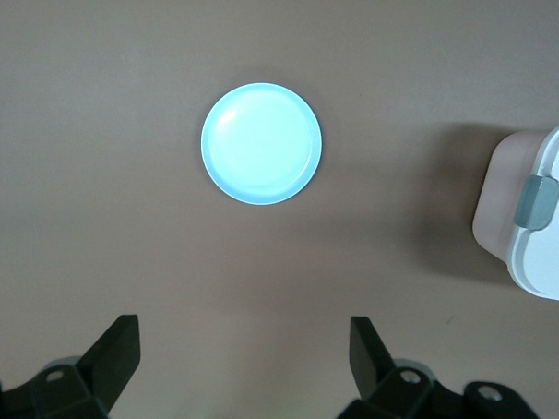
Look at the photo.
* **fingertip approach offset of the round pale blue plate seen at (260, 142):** 0.412 m.
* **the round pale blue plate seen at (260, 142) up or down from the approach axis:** Up.
